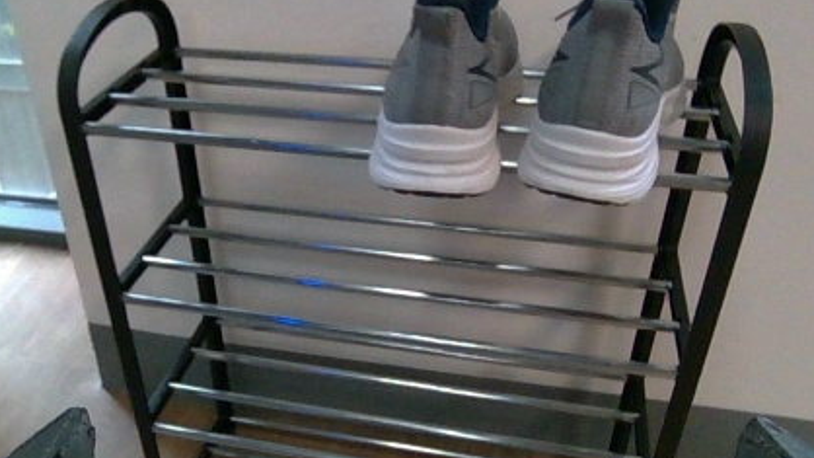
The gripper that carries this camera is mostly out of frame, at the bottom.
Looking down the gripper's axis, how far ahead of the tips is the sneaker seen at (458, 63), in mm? 390 mm more.
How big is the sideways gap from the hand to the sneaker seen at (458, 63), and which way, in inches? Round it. Around 2 in to the right.
